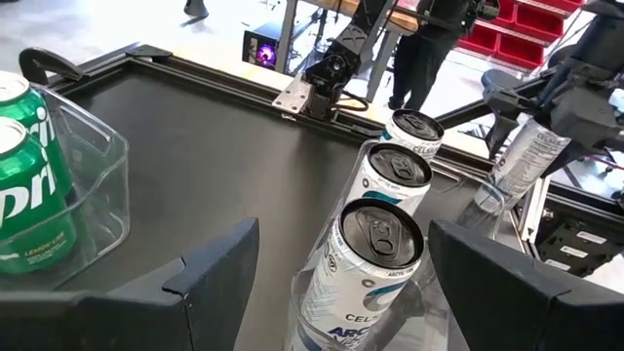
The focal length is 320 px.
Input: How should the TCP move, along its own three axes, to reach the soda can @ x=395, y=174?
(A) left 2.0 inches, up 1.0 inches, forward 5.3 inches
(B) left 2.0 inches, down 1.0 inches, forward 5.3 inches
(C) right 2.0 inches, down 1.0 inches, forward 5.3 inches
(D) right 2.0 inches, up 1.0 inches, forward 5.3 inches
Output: C
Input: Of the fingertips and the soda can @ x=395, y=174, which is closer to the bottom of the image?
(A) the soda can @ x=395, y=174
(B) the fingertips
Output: B
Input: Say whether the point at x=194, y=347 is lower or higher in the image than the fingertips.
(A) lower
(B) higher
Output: A
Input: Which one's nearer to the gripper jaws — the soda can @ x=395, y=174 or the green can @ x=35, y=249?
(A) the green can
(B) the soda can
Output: B
